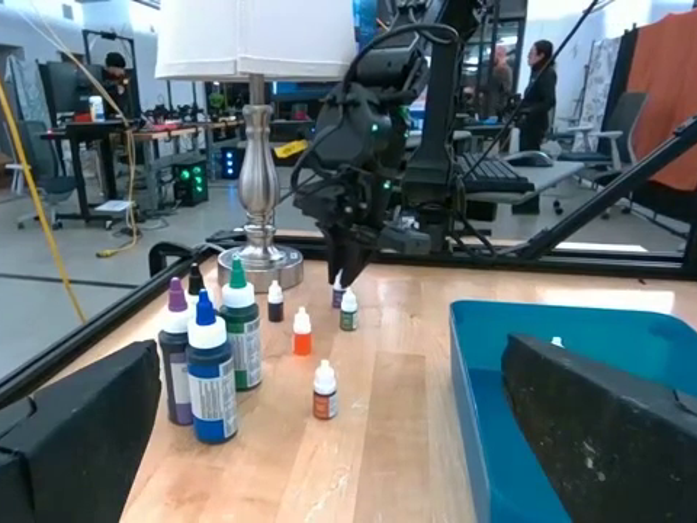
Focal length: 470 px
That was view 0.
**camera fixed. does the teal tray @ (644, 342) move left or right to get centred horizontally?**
left

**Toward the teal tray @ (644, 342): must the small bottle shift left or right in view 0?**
right

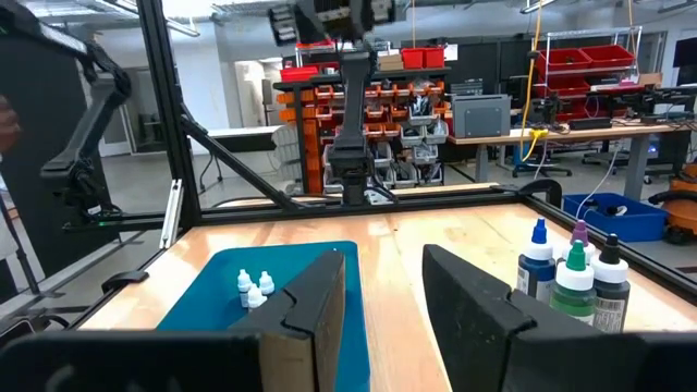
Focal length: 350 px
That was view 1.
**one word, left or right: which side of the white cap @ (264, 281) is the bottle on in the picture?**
right

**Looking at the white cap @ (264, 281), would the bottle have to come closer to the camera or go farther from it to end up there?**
farther

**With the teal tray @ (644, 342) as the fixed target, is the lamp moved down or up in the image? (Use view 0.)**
down

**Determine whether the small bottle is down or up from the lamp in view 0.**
down

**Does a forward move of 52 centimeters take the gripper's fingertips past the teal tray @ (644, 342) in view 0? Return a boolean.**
true

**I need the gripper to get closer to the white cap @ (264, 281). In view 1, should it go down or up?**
down

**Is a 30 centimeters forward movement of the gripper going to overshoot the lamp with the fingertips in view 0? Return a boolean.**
false

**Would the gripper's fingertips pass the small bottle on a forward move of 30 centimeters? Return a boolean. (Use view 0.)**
true

